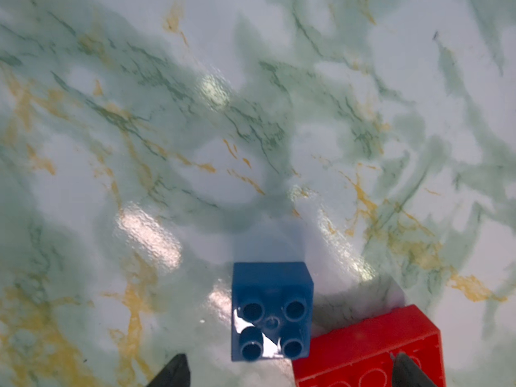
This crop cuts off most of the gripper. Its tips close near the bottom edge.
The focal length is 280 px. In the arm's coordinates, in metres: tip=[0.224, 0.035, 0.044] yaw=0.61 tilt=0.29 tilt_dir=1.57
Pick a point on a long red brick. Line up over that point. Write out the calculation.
Long red brick: at (348, 352)
Where the gripper would land: (278, 332)
Gap right in the picture ≈ 0.030 m
Gap up in the picture ≈ -0.013 m
Picture right, in the arm's axes = (cos(yaw), sin(yaw)) = (cos(0.61), sin(0.61)) = (0.820, 0.573)
Picture up, in the arm's axes = (-sin(yaw), cos(yaw)) = (-0.573, 0.820)
Move = gap right × picture right + gap up × picture up = 0.030 × (0.820, 0.573) + (-0.013) × (-0.573, 0.820) = (0.032, 0.007) m
Goal = tip + move = (0.224, 0.035) + (0.032, 0.007) = (0.256, 0.042) m
Distance to move = √(0.032² + 0.007²) = 0.033 m
Lined up before moving (within 0.02 m)? 0.033 ≥ 0.02, so no
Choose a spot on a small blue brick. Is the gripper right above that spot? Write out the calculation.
Small blue brick: at (272, 310)
Where the gripper would land: (278, 332)
Gap right in the picture ≈ -0.002 m
Gap up in the picture ≈ 0.010 m
Picture right, in the arm's axes = (cos(yaw), sin(yaw)) = (cos(0.61), sin(0.61)) = (0.820, 0.573)
Picture up, in the arm's axes = (-sin(yaw), cos(yaw)) = (-0.573, 0.820)
Move = gap right × picture right + gap up × picture up = -0.002 × (0.820, 0.573) + 0.010 × (-0.573, 0.820) = (-0.007, 0.007) m
Goal = tip + move = (0.224, 0.035) + (-0.007, 0.007) = (0.217, 0.042) m
Distance to move = √((-0.007)² + 0.007²) = 0.010 m
Lined up (within 0.02 m)? 0.010 < 0.02, so yes
